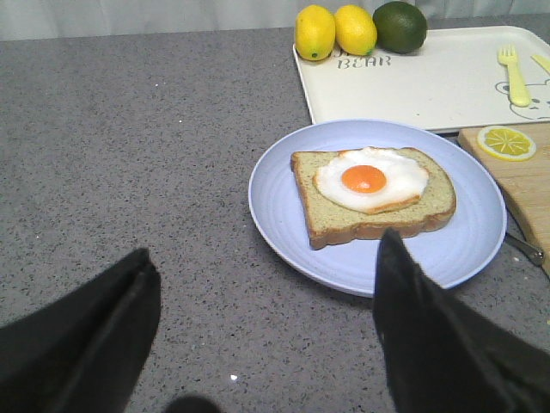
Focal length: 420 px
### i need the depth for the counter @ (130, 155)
About 47.4 centimetres

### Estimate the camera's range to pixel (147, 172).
About 45.2 centimetres

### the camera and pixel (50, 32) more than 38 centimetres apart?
Yes

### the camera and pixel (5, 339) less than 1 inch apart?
No

